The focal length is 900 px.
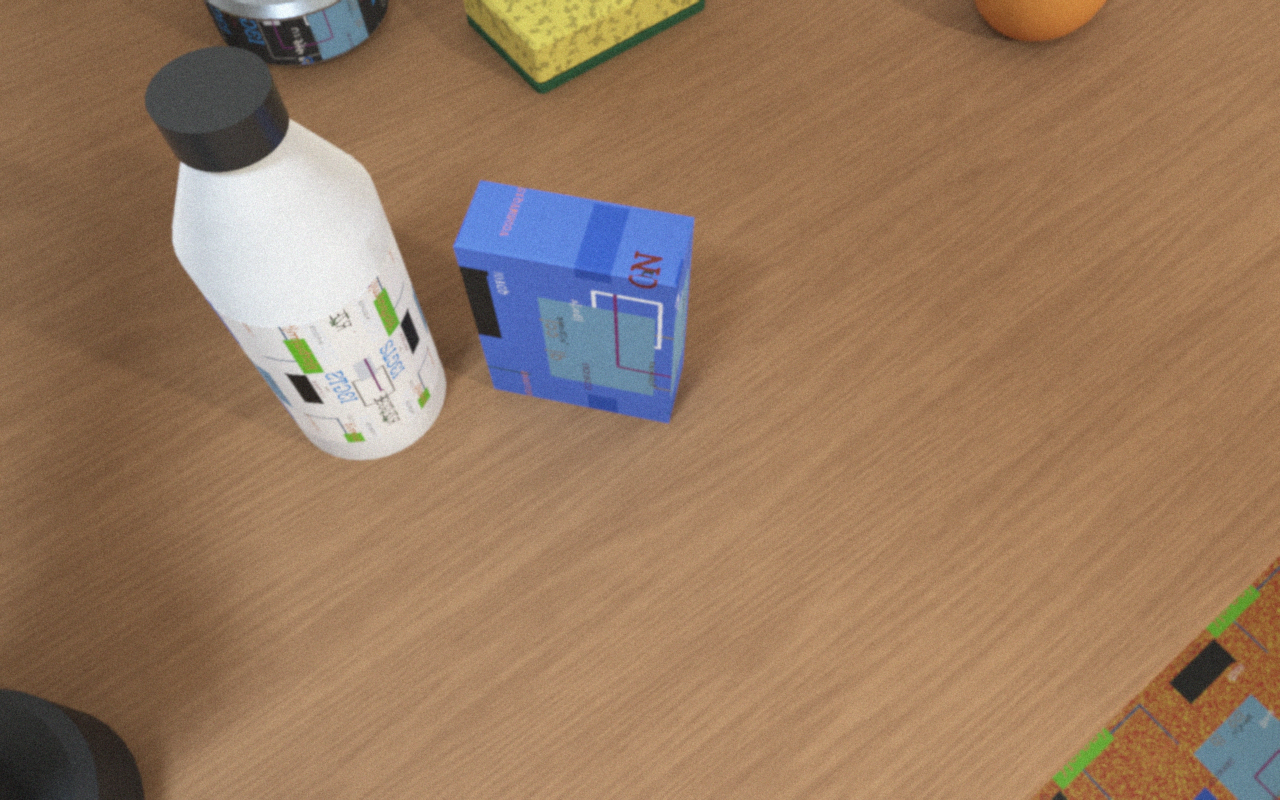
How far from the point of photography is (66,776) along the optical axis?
0.826ft

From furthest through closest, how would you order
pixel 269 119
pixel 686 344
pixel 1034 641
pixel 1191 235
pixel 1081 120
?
1. pixel 1081 120
2. pixel 1191 235
3. pixel 686 344
4. pixel 1034 641
5. pixel 269 119

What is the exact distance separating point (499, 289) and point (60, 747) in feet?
0.60

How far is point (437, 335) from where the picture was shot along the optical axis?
0.36 metres

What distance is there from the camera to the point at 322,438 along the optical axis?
325 mm

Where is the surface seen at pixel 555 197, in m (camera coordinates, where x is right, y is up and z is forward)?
(-0.026, 0.063, 0.282)

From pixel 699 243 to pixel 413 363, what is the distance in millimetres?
139

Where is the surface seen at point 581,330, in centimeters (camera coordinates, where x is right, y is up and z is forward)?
(-1.9, 2.3, 30.0)

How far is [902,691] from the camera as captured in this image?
0.30 metres

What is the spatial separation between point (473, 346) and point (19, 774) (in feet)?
0.65

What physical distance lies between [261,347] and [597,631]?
14.1 cm

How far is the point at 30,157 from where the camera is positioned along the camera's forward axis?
1.349 feet

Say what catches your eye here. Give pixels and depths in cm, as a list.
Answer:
- box [578,297]: 28.3 cm

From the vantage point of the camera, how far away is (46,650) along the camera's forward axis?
30.3 centimetres

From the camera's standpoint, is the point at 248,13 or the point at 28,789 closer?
the point at 28,789

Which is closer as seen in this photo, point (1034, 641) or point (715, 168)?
point (1034, 641)

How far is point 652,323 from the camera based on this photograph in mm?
286

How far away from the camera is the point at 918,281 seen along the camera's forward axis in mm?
376
